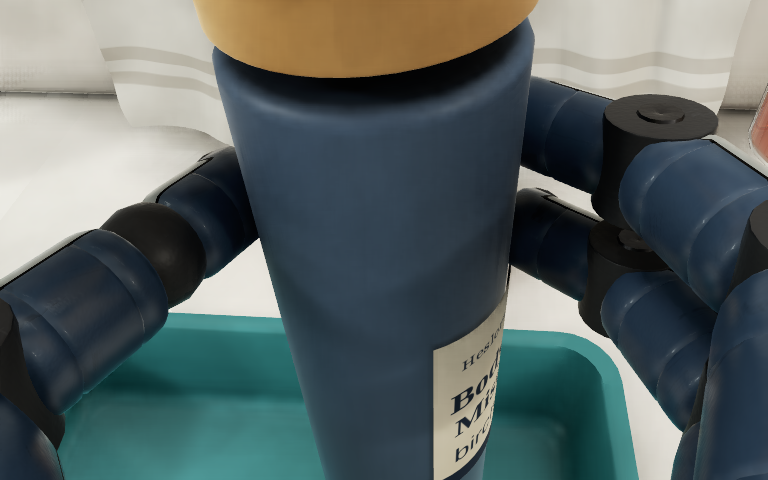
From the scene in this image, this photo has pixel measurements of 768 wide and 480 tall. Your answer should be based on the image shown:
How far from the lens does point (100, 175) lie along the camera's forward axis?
1.425 feet

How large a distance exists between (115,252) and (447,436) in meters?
0.079

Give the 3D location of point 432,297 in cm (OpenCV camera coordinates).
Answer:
(0.8, 0.9, 10.5)

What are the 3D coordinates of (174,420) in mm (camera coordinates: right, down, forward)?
(-95, 82, 299)

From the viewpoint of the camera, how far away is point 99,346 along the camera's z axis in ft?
0.297

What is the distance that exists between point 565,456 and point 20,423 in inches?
9.58

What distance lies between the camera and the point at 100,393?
0.307 m

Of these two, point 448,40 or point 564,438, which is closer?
point 448,40

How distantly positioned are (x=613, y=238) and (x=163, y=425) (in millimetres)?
247

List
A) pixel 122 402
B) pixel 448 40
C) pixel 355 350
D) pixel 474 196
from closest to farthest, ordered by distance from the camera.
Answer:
pixel 448 40, pixel 474 196, pixel 355 350, pixel 122 402

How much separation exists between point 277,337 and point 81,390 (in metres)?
0.186

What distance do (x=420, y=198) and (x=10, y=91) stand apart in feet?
1.735

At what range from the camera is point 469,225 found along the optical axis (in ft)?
0.320

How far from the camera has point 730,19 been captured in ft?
1.060

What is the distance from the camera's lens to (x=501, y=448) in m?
0.281

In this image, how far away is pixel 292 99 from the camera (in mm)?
82

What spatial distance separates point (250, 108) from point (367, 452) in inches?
3.41

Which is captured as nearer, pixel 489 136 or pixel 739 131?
pixel 489 136

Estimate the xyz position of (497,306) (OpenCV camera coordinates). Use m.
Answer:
(0.021, 0.012, 0.121)

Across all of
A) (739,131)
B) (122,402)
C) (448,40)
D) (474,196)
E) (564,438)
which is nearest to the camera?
(448,40)

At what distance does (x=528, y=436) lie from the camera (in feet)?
0.932

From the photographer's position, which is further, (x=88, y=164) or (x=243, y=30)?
(x=88, y=164)

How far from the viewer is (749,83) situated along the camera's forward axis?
0.428 metres
